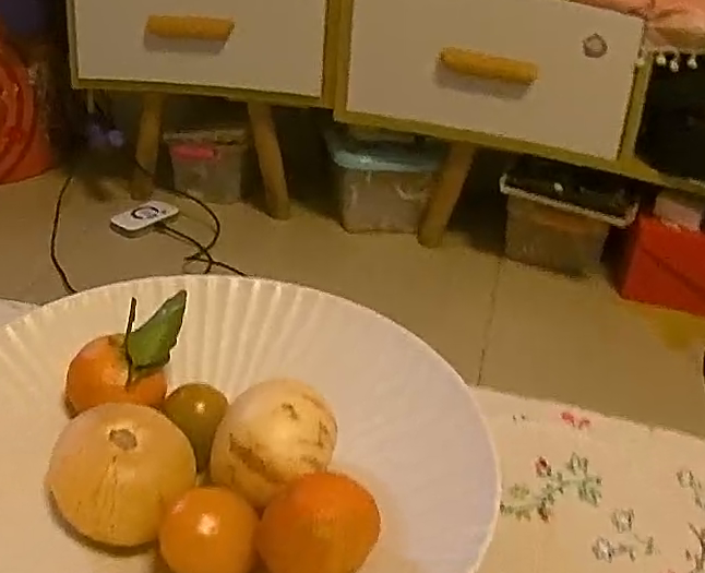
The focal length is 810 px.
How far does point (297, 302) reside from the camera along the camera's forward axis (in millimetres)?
350

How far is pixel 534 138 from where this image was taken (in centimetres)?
103.8

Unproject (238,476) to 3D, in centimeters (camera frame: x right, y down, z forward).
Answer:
(-3.8, 6.2, 26.1)

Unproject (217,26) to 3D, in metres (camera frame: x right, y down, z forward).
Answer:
(-0.172, -0.354, 1.044)

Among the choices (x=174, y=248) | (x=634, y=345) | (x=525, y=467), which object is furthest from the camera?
(x=174, y=248)

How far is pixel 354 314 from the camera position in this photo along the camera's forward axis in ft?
1.130

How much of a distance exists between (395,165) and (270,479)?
90.8 centimetres

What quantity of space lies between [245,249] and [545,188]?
42.0cm

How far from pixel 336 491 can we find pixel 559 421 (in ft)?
0.501

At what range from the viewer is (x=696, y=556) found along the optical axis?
29.1cm

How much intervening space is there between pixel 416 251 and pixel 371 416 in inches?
34.00

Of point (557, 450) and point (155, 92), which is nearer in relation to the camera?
point (557, 450)

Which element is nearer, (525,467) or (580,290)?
(525,467)

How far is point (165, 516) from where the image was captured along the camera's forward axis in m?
0.249

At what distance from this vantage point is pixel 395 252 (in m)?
1.160

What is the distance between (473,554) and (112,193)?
1.129m

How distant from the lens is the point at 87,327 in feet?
1.086

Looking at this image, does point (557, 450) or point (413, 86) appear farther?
point (413, 86)

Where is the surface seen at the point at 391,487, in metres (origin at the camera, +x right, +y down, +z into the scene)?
(0.014, 0.071, 0.281)

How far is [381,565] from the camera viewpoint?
246mm

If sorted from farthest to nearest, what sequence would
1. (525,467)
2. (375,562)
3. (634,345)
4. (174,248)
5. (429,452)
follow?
(174,248)
(634,345)
(525,467)
(429,452)
(375,562)

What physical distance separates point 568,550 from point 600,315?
824 millimetres

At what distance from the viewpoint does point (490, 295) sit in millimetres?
1082
